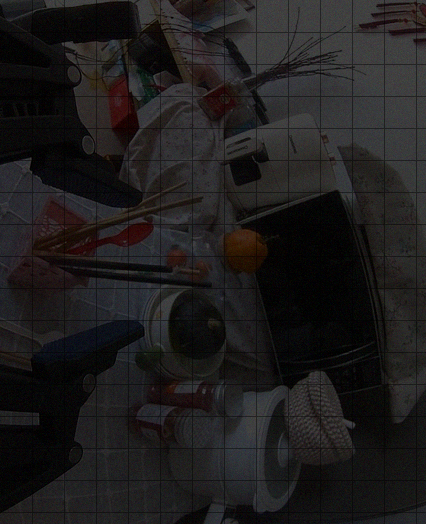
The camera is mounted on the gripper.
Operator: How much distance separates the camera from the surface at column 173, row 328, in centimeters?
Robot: 36.3 cm.
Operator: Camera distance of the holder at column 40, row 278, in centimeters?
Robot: 22.2 cm.
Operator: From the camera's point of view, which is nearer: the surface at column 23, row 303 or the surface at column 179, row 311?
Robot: The surface at column 23, row 303.
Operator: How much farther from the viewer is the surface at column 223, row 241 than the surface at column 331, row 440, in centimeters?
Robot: 20.1 cm.
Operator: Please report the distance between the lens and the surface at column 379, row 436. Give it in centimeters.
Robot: 41.5 cm.
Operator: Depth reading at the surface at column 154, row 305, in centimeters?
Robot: 38.5 cm.
